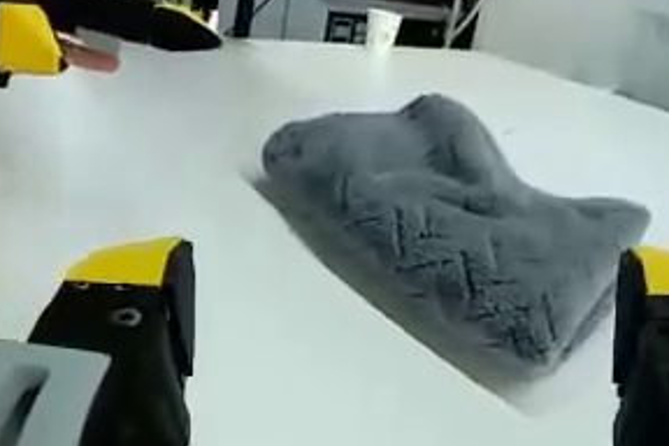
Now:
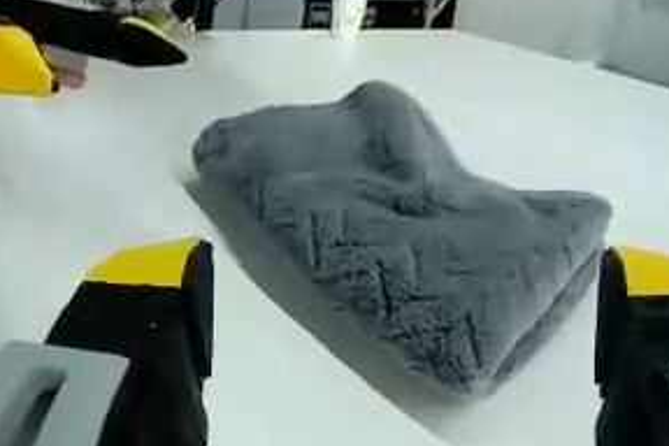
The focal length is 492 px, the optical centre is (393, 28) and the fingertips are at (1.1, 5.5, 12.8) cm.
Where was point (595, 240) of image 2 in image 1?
[635, 241]
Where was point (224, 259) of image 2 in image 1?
[296, 251]
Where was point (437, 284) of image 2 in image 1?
[515, 270]
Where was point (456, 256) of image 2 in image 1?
[528, 248]
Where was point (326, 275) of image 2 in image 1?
[410, 264]
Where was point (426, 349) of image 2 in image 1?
[507, 326]
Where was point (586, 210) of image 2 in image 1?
[627, 215]
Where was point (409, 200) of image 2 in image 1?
[479, 201]
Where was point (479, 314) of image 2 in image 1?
[553, 296]
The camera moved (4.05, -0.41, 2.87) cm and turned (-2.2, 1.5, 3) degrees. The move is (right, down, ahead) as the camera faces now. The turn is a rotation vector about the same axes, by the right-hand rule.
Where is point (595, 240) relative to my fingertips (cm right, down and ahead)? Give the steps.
Match in image 1: (635, 241)
Lens distortion: too large to triangulate
Depth ≈ 24.0 cm
Right of the camera ≈ 11.3 cm
Down from the camera ≈ 11.9 cm
Offset = (right, down, depth) - fingertips = (11.3, 11.9, 24.0) - (1.1, 5.5, 12.8) = (10.2, 6.4, 11.2) cm
Between the fingers? no
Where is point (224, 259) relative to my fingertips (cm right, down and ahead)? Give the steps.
Match in image 1: (296, 251)
Lens distortion: too large to triangulate
Depth ≈ 25.0 cm
Right of the camera ≈ -9.8 cm
Down from the camera ≈ 13.4 cm
Offset = (right, down, depth) - fingertips = (-9.8, 13.4, 25.0) - (1.1, 5.5, 12.8) = (-10.9, 7.9, 12.2) cm
Between the fingers? no
